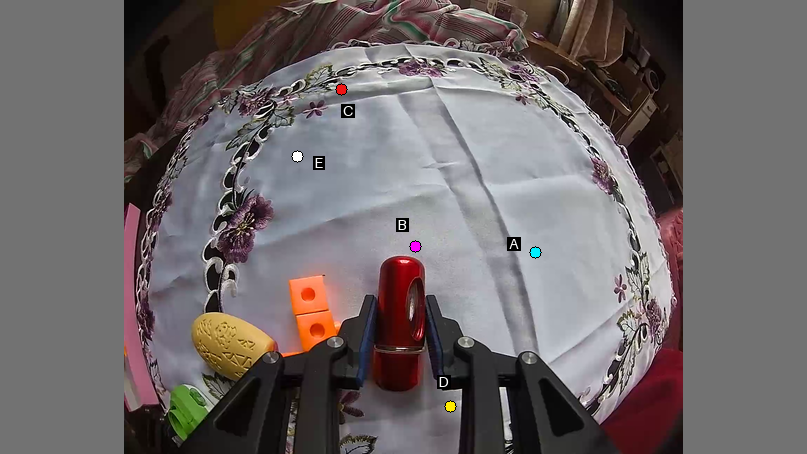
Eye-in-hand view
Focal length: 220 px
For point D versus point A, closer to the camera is point D.
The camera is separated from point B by 13.9 cm.
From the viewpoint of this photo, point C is 20.1 cm away.
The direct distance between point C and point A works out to 26.2 cm.
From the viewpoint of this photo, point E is 16.7 cm away.
